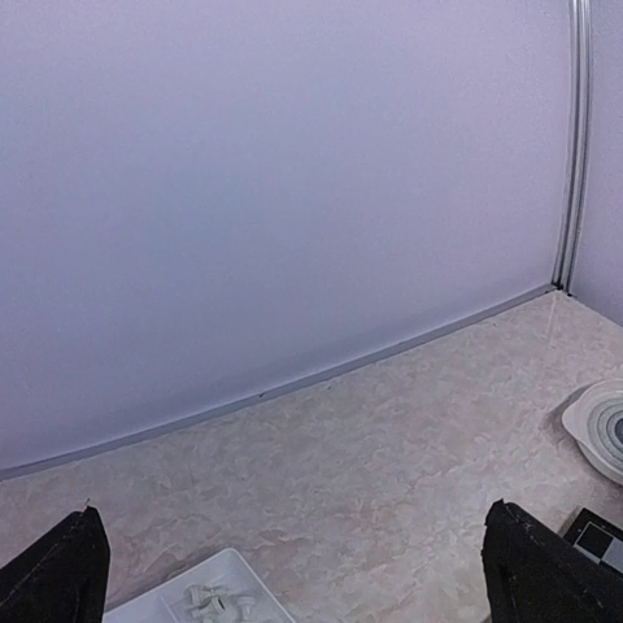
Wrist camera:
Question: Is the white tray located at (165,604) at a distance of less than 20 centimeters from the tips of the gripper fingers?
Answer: no

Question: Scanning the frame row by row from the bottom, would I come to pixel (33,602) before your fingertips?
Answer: yes

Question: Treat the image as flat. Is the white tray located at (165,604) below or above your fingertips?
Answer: below

